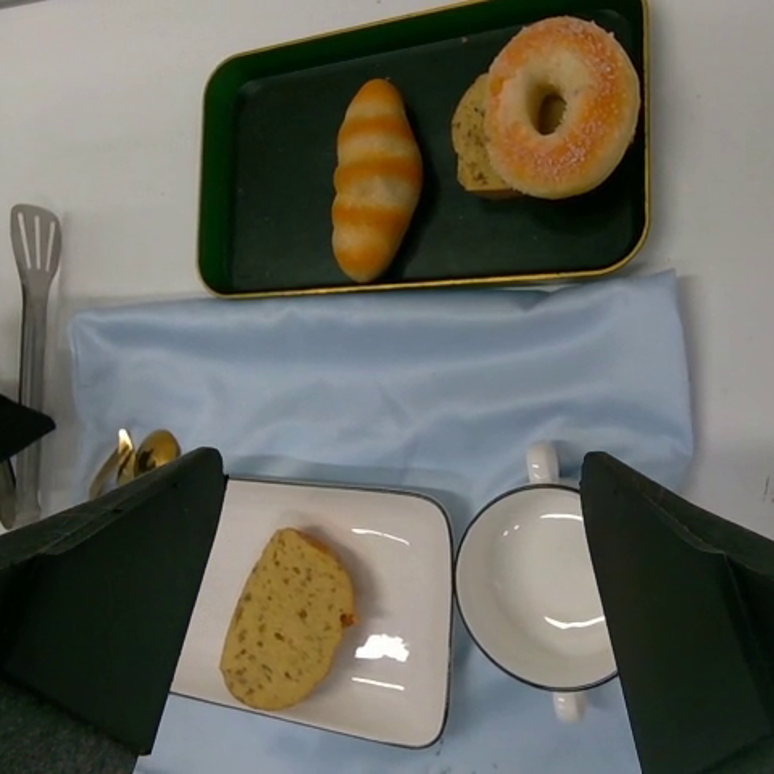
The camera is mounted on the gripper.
With x increasing toward the image's left edge, which of the cup or the orange croissant has the larger x? the orange croissant
To slide the doughnut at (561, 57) horizontally in the image until it touches the orange croissant, which way does the doughnut move, left or right? left
From which side should air be blown at the doughnut to move it away from the photo's middle, right or left? left
